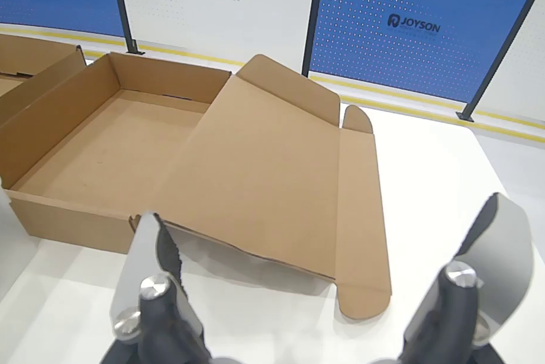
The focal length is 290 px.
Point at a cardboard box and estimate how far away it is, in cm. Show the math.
Position in the image: (248, 160)
Edge pixels: (19, 112), (381, 206)
Apparent size = sqrt((381 - 19)**2 + (206 - 112)**2) = 374 px
Real size ~ 48.0 cm
Depth = focal length * real size / apparent size = 290 * 48.0 / 374 = 37.2 cm
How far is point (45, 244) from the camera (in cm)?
28.4
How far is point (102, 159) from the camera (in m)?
0.38
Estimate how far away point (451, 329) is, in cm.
6.8
